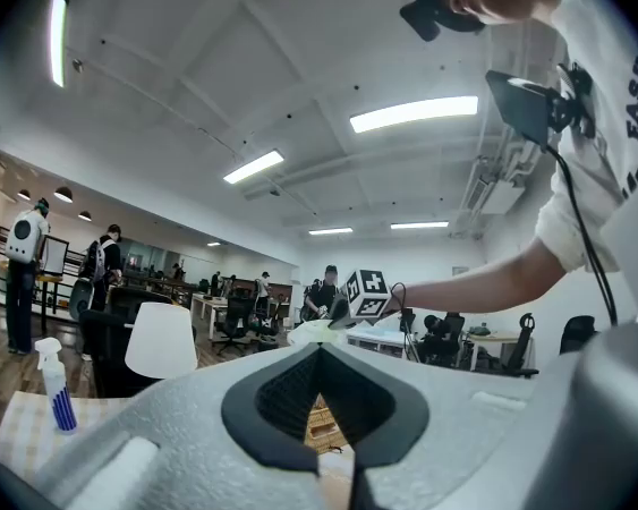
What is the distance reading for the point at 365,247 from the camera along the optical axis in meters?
5.054

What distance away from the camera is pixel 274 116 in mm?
2187

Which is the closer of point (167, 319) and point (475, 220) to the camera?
point (167, 319)

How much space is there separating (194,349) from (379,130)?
118.32 inches

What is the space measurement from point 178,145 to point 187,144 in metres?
0.206

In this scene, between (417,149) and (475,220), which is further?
(475,220)

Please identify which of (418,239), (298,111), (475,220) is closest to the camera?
(298,111)

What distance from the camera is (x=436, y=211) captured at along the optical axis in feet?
11.526

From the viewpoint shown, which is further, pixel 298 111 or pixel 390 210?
pixel 390 210

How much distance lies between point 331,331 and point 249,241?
4.218 m

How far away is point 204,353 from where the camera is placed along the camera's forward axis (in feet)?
7.218

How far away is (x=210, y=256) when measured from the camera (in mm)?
5039

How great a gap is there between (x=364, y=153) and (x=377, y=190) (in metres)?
1.107

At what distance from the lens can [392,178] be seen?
2991 mm

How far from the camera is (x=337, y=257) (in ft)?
17.635

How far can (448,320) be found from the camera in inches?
99.90

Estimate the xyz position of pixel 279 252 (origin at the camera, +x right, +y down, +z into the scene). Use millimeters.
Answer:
(-1198, -89, 5110)

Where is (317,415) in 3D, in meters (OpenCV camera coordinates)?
(-0.005, 0.506, 0.419)

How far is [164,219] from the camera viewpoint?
248.8 cm

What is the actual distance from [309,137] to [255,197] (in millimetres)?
2134

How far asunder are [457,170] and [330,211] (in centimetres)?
307.5

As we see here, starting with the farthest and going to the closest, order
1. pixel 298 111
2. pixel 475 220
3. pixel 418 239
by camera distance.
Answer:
1. pixel 418 239
2. pixel 475 220
3. pixel 298 111

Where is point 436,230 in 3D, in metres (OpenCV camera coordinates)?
(3.134, -0.669, 4.027)
